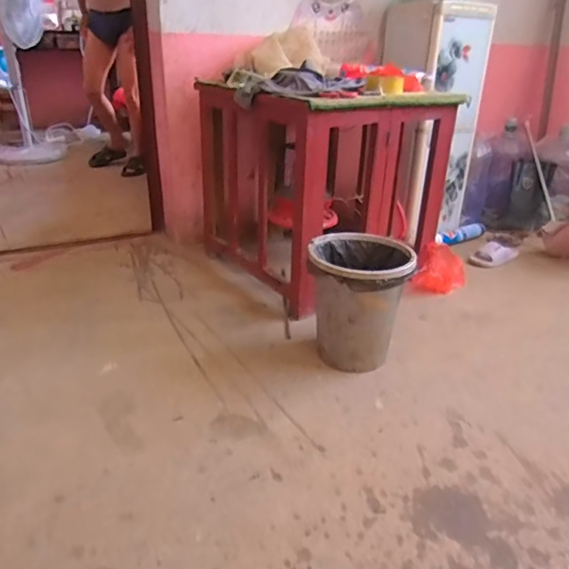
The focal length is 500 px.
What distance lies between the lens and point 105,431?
1.067 metres

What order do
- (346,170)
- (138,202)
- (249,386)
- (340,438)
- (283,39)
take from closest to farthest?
(340,438), (249,386), (283,39), (346,170), (138,202)

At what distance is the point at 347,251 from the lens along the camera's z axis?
1335 millimetres

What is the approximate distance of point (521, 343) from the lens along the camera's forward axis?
55.06 inches

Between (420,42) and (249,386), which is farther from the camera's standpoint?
(420,42)

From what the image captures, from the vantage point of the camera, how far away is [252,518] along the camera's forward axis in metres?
0.890

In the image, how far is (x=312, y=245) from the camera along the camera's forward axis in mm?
1263

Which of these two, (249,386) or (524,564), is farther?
(249,386)

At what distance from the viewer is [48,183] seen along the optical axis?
2.529 m

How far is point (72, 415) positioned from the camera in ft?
3.609

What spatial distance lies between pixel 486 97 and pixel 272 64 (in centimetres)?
111.6

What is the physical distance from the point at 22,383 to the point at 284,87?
100.8cm

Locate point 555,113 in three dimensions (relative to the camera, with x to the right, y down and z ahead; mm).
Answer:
(1211, -763, 2222)

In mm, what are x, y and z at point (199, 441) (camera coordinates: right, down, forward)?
(-180, 331, 1051)

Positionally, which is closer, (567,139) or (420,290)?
(420,290)

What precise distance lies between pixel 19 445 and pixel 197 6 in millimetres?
1381

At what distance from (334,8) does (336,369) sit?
131.9cm

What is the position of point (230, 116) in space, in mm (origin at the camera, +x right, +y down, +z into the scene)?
(-172, -533, 1581)

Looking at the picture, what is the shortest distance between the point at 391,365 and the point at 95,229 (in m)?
1.331

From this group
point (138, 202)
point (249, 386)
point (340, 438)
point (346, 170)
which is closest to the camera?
point (340, 438)

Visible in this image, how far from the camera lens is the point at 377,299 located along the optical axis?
3.896ft

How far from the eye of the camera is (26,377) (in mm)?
1192

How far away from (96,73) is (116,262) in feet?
4.066
